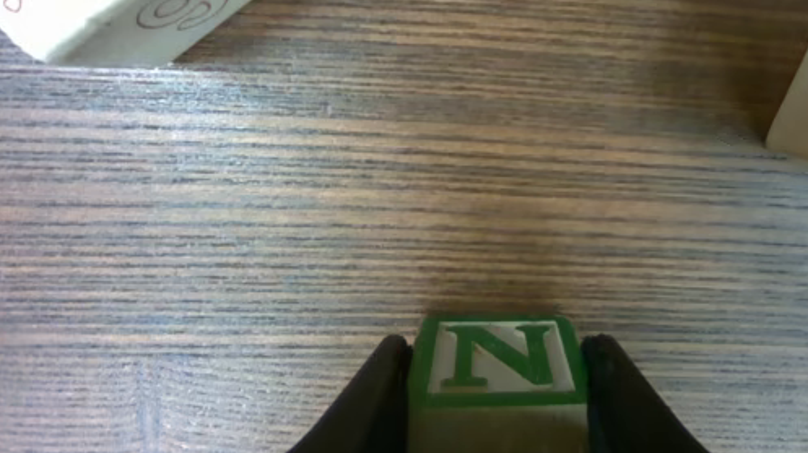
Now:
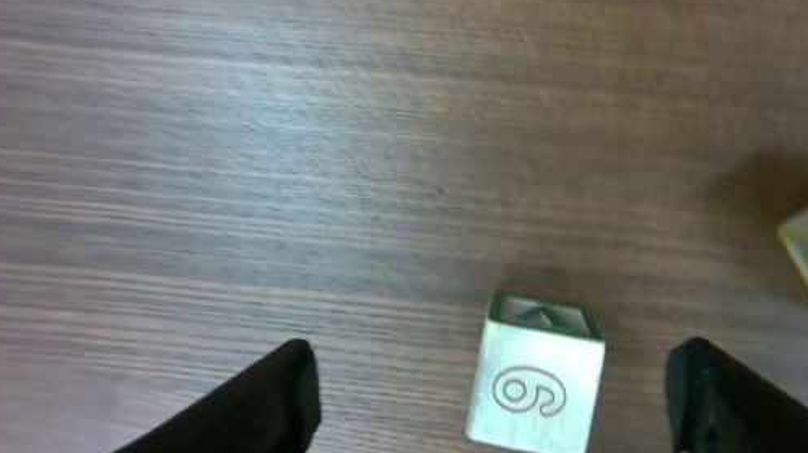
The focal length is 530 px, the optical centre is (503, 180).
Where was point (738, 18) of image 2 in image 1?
out of view
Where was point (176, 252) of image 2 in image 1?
out of view
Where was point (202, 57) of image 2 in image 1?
out of view
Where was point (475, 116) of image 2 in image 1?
out of view
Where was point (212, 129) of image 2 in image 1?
out of view
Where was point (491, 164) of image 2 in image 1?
out of view
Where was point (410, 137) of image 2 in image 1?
out of view
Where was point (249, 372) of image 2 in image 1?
on the gripper
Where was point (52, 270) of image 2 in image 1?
out of view
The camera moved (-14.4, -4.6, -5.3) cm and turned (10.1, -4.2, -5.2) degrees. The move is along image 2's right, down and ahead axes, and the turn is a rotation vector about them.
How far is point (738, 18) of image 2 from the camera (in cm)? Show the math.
Match in image 1: out of view, so can't triangulate
Estimated depth ≈ 15.5 cm
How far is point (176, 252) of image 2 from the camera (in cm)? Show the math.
Match in image 1: out of view, so can't triangulate
Estimated depth ≈ 16.6 cm
